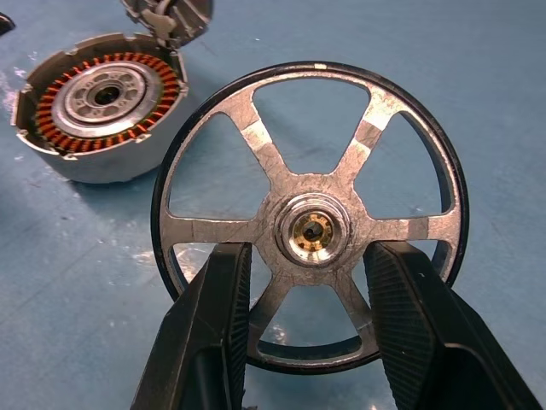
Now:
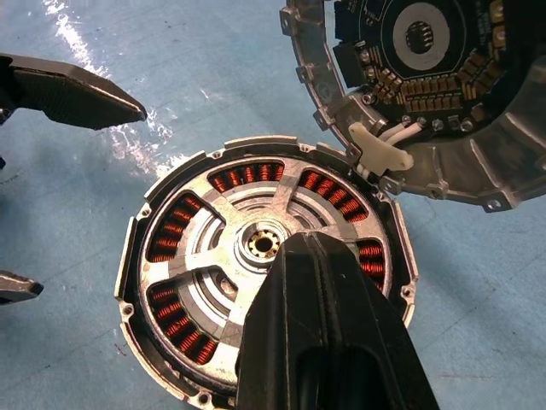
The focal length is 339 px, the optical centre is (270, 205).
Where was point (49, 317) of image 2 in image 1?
out of view
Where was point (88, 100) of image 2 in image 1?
out of view
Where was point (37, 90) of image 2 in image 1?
out of view
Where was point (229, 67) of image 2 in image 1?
[92, 17]
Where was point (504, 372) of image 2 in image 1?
hidden
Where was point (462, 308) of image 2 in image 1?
hidden
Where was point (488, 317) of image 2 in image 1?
hidden
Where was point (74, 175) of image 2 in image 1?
out of view
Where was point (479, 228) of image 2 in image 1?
hidden
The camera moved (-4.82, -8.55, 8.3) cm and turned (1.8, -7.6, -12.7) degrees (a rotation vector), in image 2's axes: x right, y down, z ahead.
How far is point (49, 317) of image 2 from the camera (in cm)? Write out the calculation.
Same point in image 1: out of view, so can't triangulate
Depth ≈ 13.9 cm
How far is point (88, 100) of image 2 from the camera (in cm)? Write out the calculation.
Same point in image 1: out of view, so can't triangulate
Depth ≈ 14.0 cm
